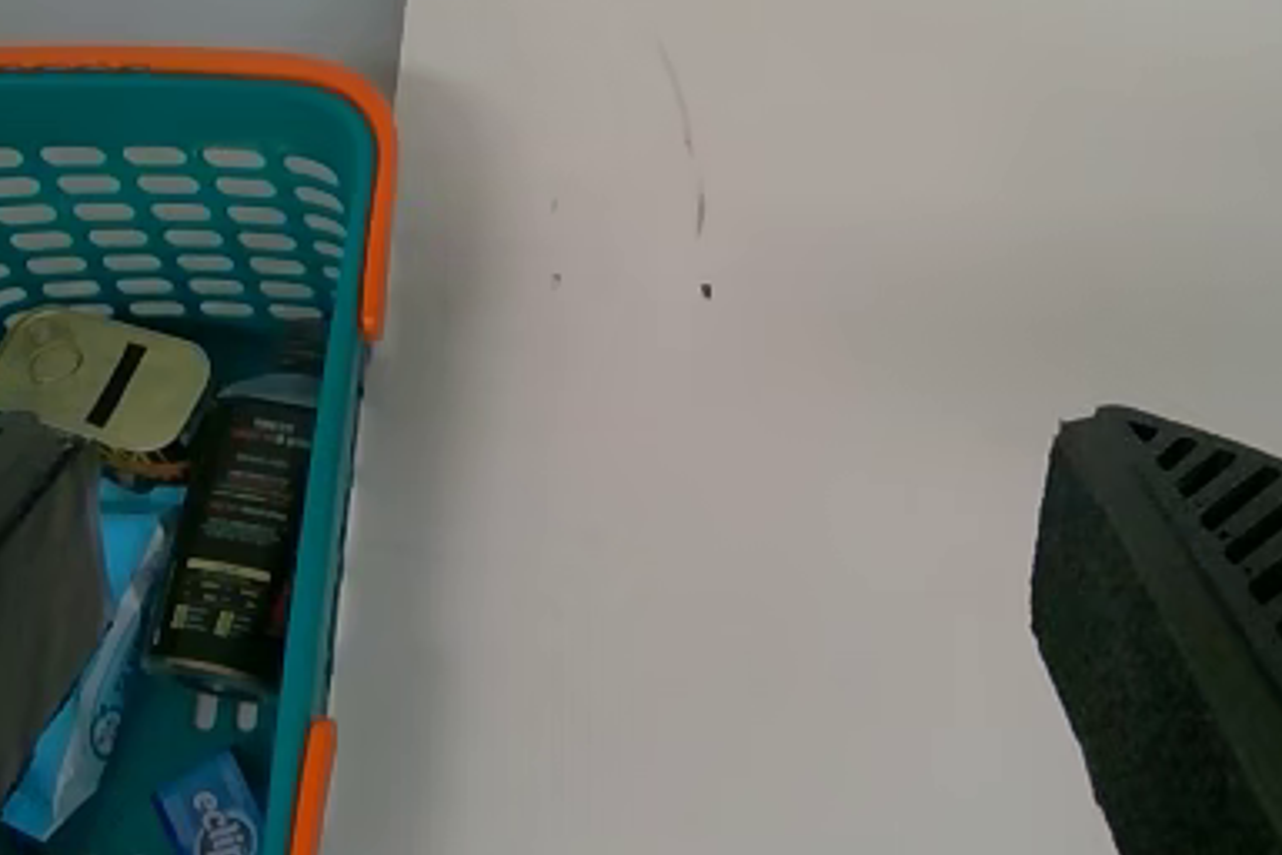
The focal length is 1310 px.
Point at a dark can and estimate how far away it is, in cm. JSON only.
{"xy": [225, 606], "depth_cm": 51.9}
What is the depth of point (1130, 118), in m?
0.540
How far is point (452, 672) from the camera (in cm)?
43.6
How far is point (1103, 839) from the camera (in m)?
0.415
